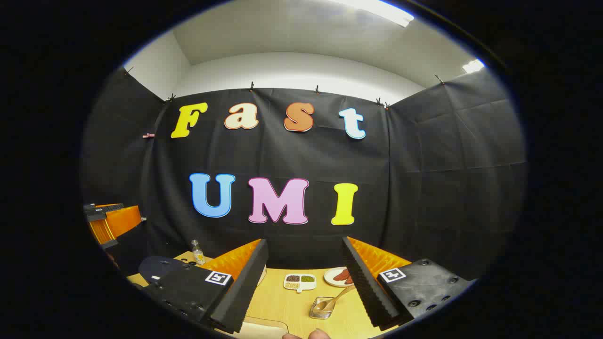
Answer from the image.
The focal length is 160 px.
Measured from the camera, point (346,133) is 101 centimeters away.
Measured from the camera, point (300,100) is 101 centimeters away.
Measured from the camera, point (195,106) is 83 centimeters away.
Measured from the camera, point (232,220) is 83 centimeters away.
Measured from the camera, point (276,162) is 91 centimeters away.
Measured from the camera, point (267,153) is 90 centimeters away.
